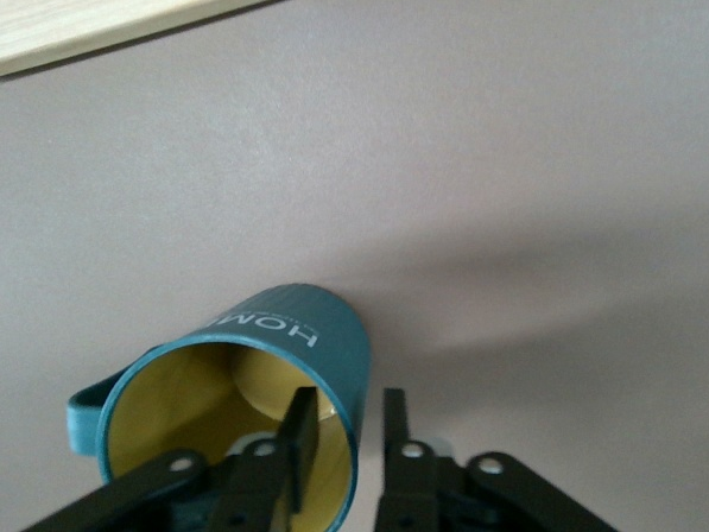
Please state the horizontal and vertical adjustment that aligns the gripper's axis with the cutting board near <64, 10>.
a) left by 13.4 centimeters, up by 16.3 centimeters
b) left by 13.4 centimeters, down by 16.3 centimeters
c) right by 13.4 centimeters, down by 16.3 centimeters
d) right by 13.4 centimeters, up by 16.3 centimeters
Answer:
a
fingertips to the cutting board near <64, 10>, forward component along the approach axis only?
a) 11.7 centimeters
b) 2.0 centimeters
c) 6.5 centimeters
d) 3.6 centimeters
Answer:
c
